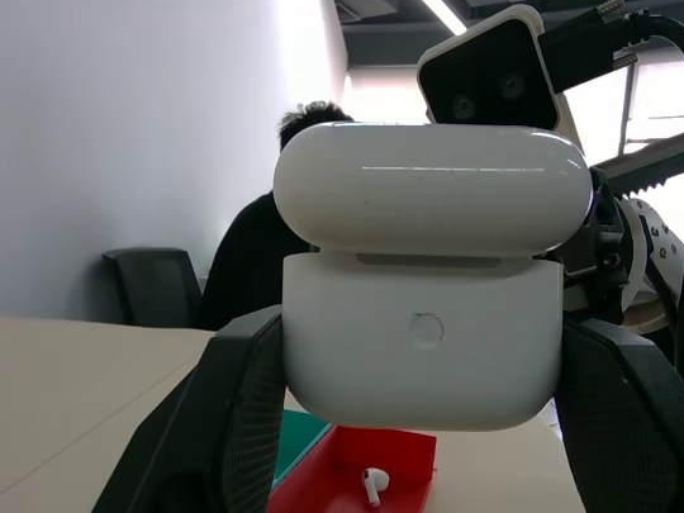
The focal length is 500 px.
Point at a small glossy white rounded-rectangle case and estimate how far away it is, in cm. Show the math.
Position in the image: (423, 333)
Edges: (430, 428), (434, 126)
Size in pixels = sqrt((434 - 430)**2 + (428 - 126)**2) = 302 px
True size ~ 5.2 cm
Distance from the camera = focal length * true size / size in pixels = 500 * 5.2 / 302 = 8.6 cm
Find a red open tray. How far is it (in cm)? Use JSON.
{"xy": [359, 494], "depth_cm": 34.5}
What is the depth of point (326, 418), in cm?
9.4
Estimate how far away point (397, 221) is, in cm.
8.0
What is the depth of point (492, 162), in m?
0.078
